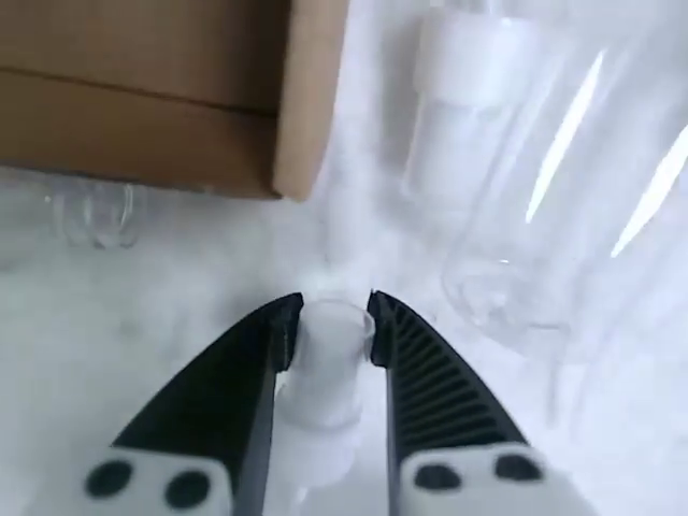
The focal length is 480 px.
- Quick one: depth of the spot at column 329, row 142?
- It's 0.138m away.
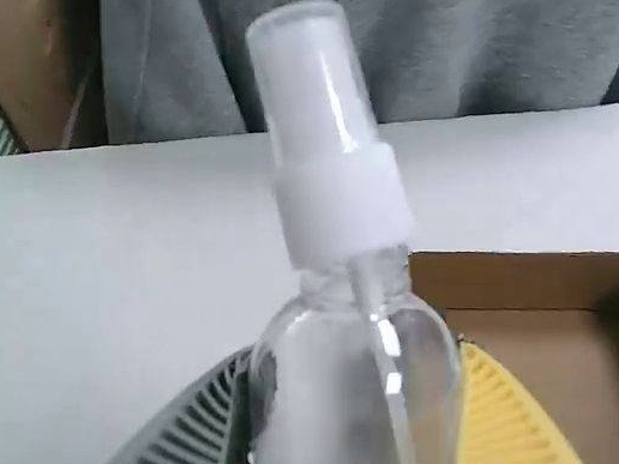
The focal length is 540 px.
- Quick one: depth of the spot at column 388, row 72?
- It's 0.422m away.
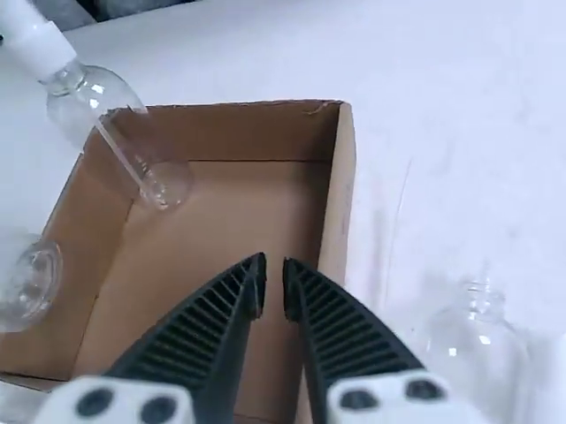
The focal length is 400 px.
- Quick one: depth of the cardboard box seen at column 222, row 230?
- It's 0.288m away.
